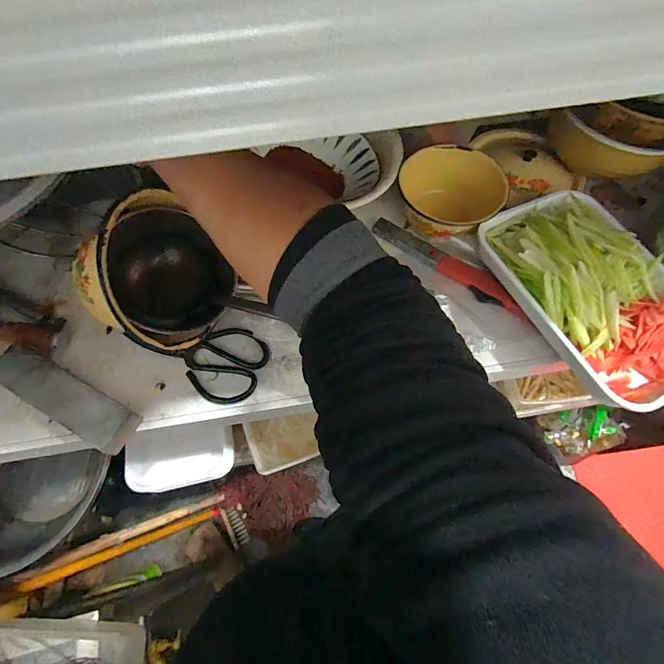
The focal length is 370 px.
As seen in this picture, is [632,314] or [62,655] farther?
[62,655]

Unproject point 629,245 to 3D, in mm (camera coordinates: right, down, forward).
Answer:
(388, -113, 488)

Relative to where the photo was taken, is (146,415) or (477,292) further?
(477,292)

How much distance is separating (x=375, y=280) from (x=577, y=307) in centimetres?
34.3

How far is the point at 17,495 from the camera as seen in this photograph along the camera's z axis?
797mm

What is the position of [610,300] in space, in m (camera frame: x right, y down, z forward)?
(0.338, -0.038, 0.454)

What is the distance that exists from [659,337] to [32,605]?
1.656 metres

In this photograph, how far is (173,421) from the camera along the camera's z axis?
47.2cm

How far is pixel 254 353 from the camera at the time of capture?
1.627 ft

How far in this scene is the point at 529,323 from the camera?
1.618ft

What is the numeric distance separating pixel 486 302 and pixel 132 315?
472 mm

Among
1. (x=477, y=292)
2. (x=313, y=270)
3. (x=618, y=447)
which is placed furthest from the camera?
(x=618, y=447)

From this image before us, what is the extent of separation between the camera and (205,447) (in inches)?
31.98

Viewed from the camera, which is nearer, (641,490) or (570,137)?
(570,137)

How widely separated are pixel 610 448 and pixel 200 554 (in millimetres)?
1442

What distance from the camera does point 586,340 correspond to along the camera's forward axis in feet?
1.485

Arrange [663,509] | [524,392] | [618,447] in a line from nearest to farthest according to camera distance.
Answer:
1. [524,392]
2. [618,447]
3. [663,509]

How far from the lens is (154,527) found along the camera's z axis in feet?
3.533

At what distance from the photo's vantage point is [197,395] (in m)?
0.480

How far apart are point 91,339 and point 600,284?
0.673 meters

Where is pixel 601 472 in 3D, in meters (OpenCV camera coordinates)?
(1.067, 0.556, 1.481)

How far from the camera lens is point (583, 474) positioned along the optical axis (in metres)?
1.480

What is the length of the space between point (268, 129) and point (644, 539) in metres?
1.993
